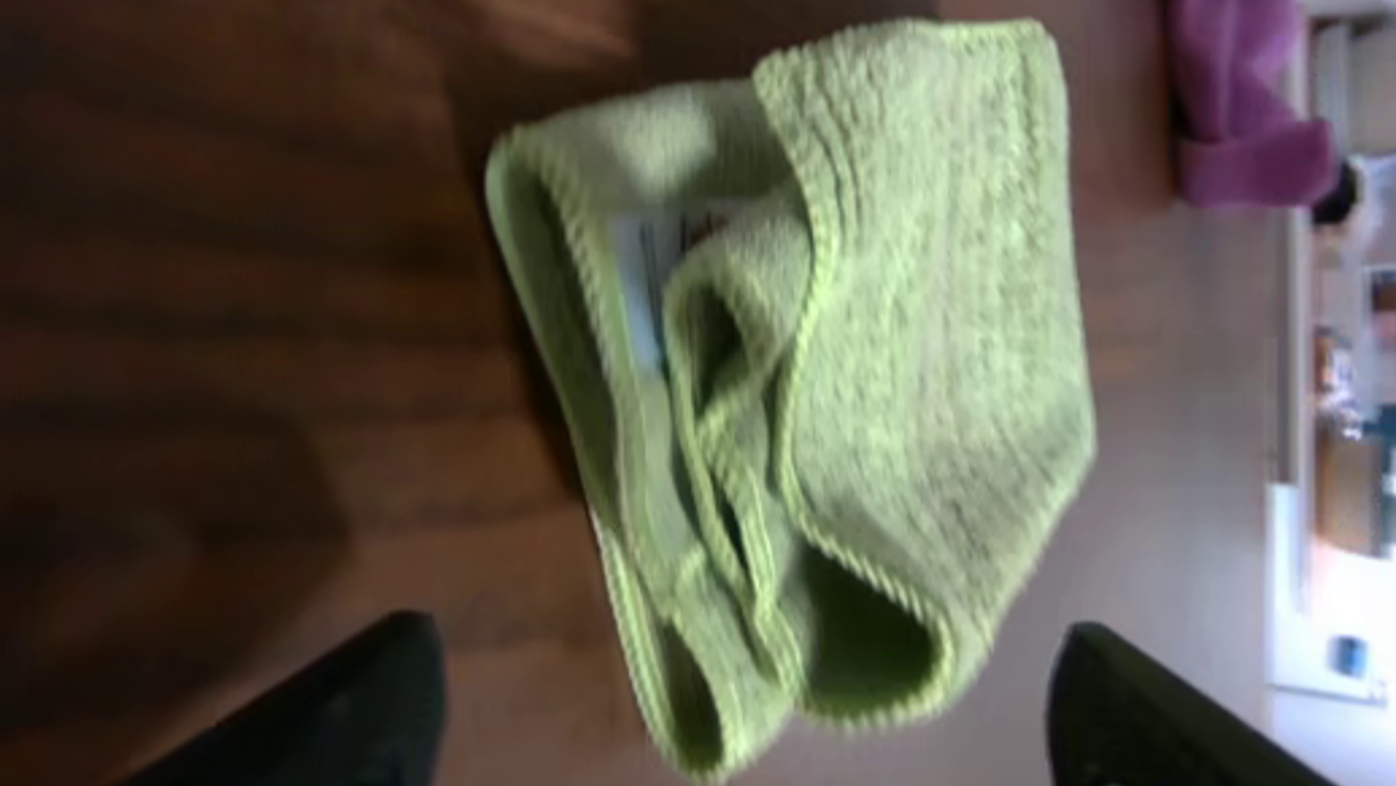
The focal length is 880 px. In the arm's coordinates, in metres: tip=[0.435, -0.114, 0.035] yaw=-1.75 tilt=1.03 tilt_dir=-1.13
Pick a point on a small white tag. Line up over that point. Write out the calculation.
Small white tag: at (654, 236)
Where the gripper would land: (467, 602)
Gap right in the image ≈ 0.009 m
Gap up in the image ≈ 0.050 m
Image right, in the arm's axes = (cos(yaw), sin(yaw)) = (cos(-1.75), sin(-1.75)) = (-0.178, -0.984)
Image up, in the arm's axes = (-sin(yaw), cos(yaw)) = (0.984, -0.178)
Move = gap right × image right + gap up × image up = 0.009 × (-0.178, -0.984) + 0.050 × (0.984, -0.178) = (0.048, -0.018) m
Target = tip + move = (0.435, -0.114) + (0.048, -0.018) = (0.483, -0.132) m
Length of the move = √(0.048² + (-0.018)²) = 0.051 m
Lined up before moving (within 0.02 m)? 0.051 ≥ 0.02, so no
